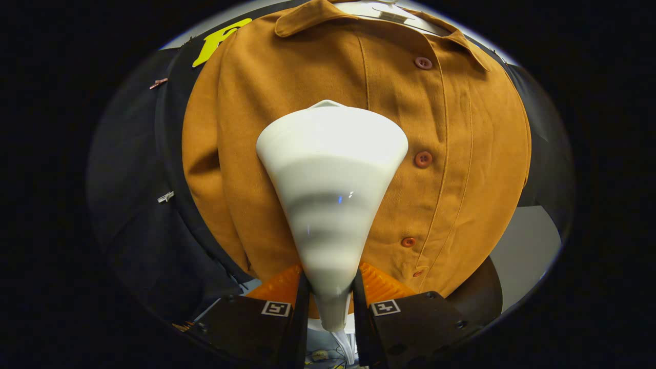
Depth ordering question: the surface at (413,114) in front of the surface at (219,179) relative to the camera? yes
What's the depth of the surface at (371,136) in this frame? around 103 millimeters
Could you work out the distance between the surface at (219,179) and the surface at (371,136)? around 162 millimeters
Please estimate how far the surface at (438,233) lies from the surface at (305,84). around 201 millimeters
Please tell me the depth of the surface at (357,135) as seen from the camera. around 102 millimeters
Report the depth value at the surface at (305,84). around 104 millimeters
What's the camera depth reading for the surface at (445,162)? around 114 millimeters
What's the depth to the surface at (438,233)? around 146 millimeters
